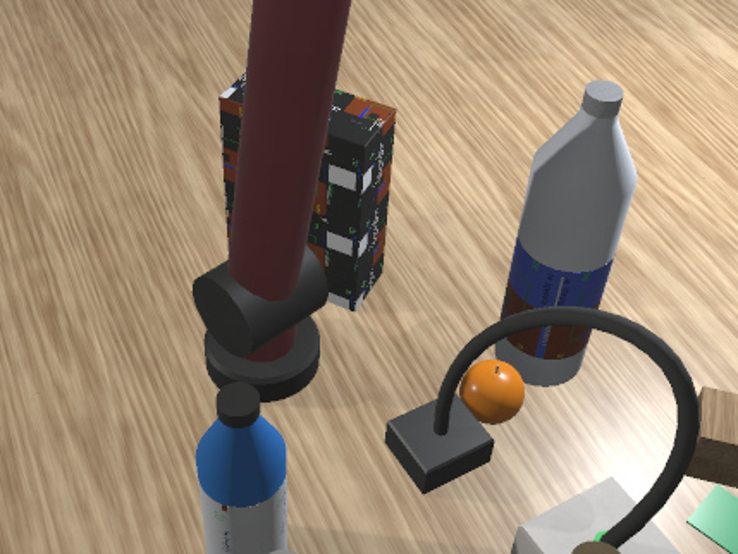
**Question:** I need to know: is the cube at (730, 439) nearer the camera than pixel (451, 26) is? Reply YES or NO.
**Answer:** YES.

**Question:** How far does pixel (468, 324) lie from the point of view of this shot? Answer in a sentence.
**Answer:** The camera is separated from pixel (468, 324) by 103.8 cm.

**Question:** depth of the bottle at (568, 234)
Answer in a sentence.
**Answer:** The estimated depth of the bottle at (568, 234) from the camera is 84.7 cm.

